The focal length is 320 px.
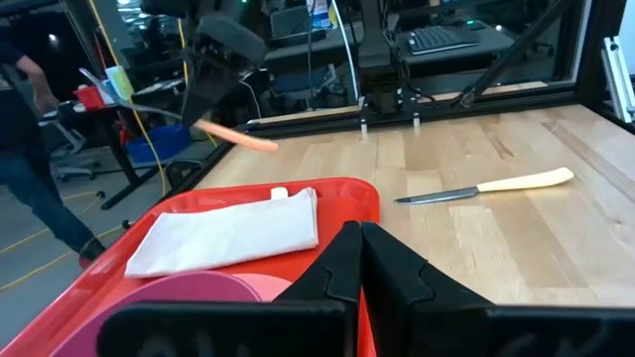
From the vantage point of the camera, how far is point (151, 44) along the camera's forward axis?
324.6 centimetres

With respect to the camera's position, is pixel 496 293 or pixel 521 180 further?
pixel 521 180

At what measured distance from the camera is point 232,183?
1.879 ft

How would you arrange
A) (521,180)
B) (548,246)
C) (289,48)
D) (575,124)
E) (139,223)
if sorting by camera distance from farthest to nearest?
(289,48) → (575,124) → (139,223) → (521,180) → (548,246)

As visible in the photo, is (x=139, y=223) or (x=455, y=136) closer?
(x=139, y=223)

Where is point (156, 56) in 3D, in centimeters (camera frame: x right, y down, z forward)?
(-168.7, -129.0, 327.8)

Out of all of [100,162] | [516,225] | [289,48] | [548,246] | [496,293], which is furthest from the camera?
[100,162]

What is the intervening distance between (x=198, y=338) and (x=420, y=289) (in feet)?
0.139

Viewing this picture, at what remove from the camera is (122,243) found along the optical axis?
43.3 centimetres

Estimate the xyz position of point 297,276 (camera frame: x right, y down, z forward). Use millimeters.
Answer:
(-25, 102, 345)

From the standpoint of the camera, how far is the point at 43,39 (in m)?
3.078

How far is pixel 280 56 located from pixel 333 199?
26.78 inches

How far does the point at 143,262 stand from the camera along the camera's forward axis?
1.257 feet

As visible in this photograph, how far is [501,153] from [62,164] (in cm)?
371.8

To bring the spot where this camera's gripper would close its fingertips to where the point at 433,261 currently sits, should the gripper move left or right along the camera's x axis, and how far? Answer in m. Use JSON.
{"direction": "right", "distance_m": 0.105}

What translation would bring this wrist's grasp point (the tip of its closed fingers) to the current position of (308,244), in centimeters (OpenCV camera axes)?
(-2.4, 5.4, 26.4)

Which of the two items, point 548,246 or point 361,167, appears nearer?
point 548,246

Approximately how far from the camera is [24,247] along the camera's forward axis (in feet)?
6.918

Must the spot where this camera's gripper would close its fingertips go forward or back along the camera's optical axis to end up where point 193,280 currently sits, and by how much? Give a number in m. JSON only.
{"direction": "forward", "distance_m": 0.145}

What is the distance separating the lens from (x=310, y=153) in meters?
0.630

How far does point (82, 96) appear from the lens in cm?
196.4

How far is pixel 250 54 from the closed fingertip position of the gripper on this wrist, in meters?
0.235

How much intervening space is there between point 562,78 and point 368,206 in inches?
20.35

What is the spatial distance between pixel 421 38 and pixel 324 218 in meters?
0.852

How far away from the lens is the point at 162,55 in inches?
129.52

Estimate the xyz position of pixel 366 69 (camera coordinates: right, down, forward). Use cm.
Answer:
(9.1, -22.0, 63.2)

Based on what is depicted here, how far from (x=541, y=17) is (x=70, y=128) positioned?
3353 mm
